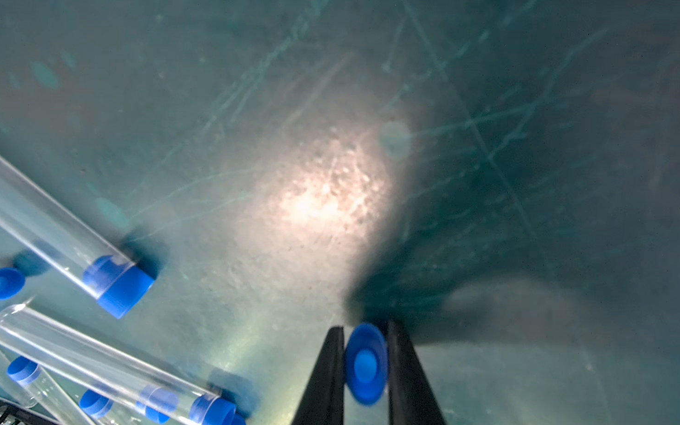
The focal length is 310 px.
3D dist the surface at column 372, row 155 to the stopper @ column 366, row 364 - 2.2 inches
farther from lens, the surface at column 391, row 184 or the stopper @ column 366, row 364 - the stopper @ column 366, row 364
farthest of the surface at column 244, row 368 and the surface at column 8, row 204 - the surface at column 244, row 368
